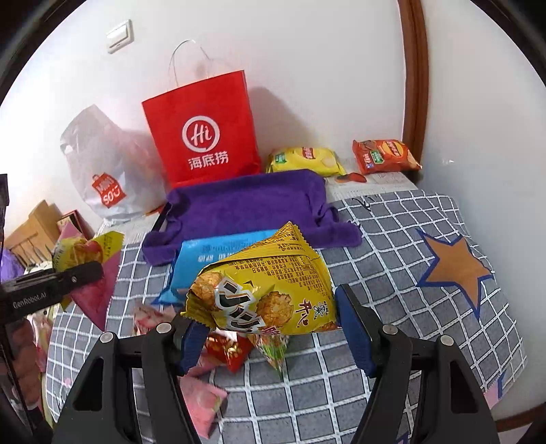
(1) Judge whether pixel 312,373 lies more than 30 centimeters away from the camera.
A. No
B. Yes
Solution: A
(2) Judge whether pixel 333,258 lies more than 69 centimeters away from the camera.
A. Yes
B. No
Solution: B
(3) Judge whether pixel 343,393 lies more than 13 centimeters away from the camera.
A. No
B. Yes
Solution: B
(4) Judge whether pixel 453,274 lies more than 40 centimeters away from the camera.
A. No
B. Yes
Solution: A
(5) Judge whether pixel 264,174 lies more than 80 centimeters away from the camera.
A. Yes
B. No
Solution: B
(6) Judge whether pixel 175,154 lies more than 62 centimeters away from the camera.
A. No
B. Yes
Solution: A
